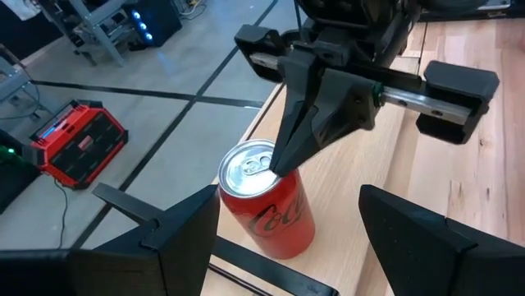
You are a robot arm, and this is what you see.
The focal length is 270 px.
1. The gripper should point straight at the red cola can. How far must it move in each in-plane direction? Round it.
Adjust 1 centimetre to the left and 5 centimetres down.
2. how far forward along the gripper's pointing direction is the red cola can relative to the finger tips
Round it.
The red cola can: 7 centimetres.
